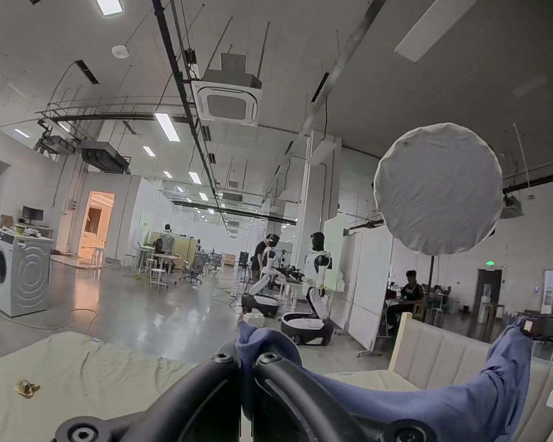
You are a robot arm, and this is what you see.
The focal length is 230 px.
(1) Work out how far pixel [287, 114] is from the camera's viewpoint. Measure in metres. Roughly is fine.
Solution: 6.3
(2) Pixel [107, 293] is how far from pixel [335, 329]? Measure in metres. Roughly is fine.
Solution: 4.1
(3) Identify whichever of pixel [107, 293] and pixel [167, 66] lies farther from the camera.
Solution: pixel [167, 66]
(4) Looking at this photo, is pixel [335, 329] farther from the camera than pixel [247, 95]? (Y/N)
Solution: Y.
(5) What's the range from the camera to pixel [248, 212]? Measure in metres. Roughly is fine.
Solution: 8.1
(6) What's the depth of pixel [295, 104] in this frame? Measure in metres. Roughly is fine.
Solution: 5.8
